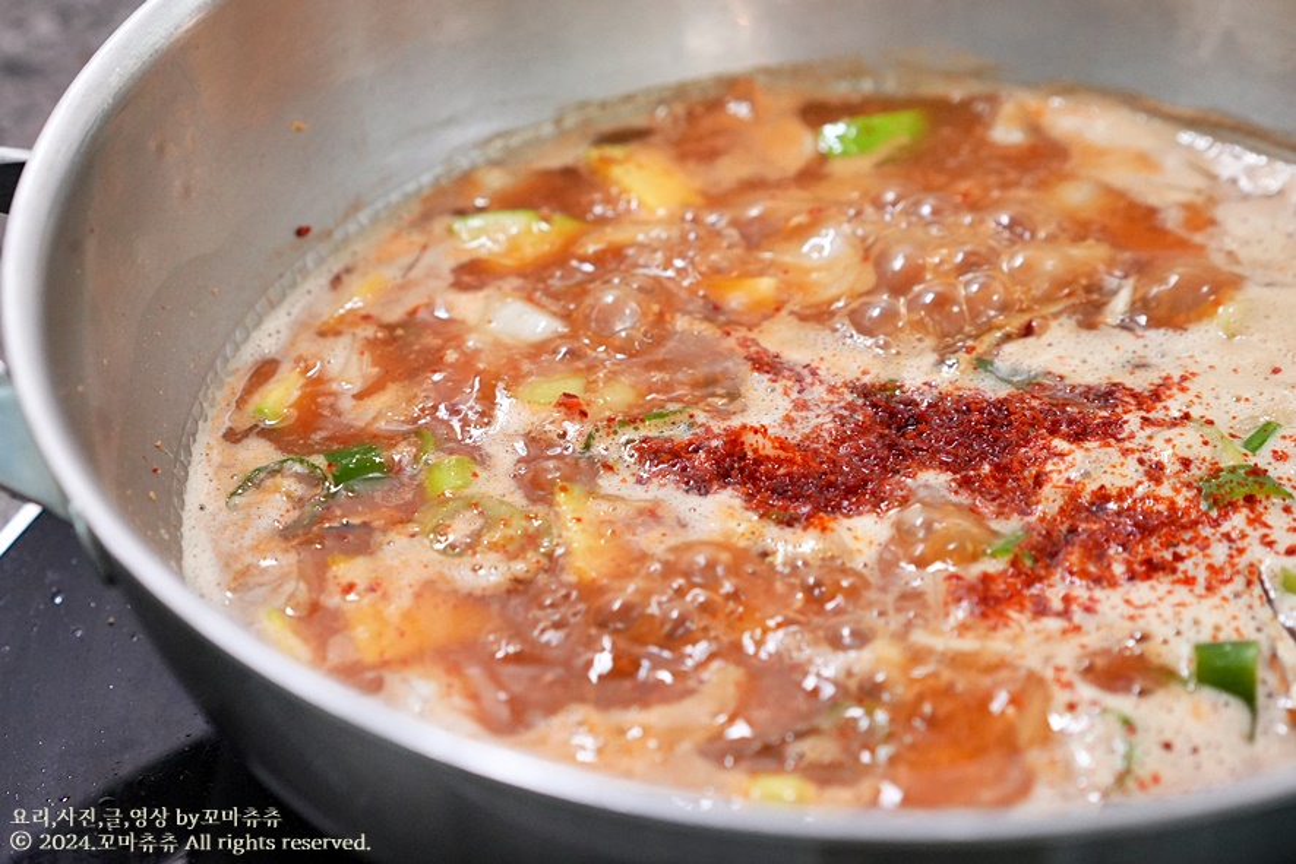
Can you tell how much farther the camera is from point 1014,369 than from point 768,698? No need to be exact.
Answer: Something like 5 centimeters.
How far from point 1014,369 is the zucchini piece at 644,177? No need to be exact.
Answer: I'd say 9 centimeters.
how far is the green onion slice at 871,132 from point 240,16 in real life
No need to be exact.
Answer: ~13 centimeters
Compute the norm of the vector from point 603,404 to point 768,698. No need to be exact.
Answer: approx 7 centimeters
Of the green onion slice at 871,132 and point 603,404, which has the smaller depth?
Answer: The closer one is point 603,404.
